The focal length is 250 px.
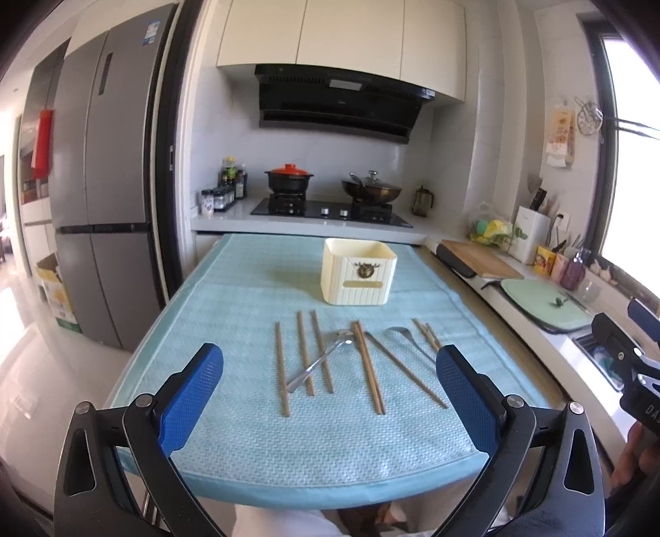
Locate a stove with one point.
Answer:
[330, 210]

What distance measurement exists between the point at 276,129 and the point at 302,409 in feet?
4.782

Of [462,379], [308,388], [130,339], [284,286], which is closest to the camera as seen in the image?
[462,379]

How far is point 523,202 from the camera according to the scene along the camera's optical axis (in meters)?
0.937

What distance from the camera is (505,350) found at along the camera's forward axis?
1.573 feet

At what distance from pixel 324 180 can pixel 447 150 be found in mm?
766

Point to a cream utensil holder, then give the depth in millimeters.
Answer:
(357, 272), 567 millimeters

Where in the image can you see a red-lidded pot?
(288,177)

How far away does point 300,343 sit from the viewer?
471 mm

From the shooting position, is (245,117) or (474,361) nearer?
(474,361)

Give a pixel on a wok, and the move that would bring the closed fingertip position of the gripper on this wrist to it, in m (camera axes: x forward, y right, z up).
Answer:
(371, 190), offset (1.012, 0.205, 0.423)

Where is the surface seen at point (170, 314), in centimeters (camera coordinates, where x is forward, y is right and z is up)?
(48.0, -34.6, -9.1)

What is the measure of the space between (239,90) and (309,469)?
170.3 centimetres

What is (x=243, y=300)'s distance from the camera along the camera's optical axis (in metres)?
0.576

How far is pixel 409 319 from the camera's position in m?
0.575

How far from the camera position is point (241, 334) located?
0.469 metres

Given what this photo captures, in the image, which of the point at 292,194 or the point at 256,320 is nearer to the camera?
the point at 256,320

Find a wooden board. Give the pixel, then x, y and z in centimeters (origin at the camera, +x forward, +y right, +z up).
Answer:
(478,257), at (80.9, 54.8, 5.6)

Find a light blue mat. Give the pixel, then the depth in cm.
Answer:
(247, 289), 61.9 cm

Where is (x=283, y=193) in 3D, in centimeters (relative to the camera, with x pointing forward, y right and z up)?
(119.3, -21.8, 39.0)

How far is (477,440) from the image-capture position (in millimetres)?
62

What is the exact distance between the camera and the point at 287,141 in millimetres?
1355

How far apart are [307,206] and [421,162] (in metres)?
0.817
